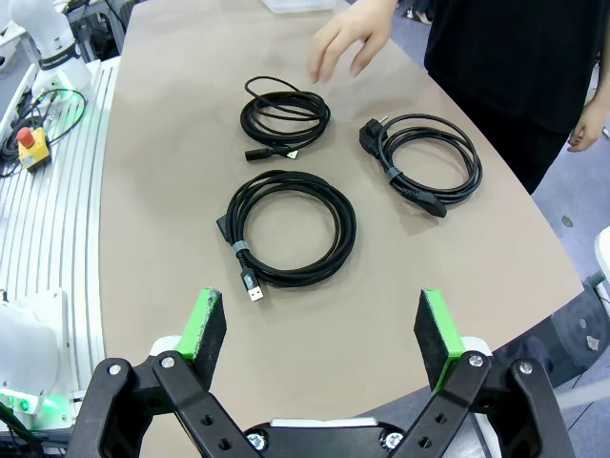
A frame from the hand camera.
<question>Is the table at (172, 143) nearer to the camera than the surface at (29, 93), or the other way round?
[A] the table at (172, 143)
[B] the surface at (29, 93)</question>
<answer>[A]</answer>
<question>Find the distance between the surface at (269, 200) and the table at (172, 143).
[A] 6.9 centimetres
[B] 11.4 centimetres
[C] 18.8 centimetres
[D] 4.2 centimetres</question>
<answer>[C]</answer>
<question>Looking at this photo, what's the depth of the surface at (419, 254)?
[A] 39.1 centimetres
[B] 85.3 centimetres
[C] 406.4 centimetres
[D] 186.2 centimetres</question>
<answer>[A]</answer>
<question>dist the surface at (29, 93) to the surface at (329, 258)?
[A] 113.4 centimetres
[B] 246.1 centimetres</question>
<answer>[A]</answer>
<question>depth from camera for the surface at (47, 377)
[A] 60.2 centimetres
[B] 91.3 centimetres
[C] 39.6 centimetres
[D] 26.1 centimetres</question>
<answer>[C]</answer>
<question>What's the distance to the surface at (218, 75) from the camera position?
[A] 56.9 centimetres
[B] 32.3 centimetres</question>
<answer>[A]</answer>
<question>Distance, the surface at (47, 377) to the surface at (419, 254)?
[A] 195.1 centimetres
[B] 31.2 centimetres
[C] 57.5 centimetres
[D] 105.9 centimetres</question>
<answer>[C]</answer>
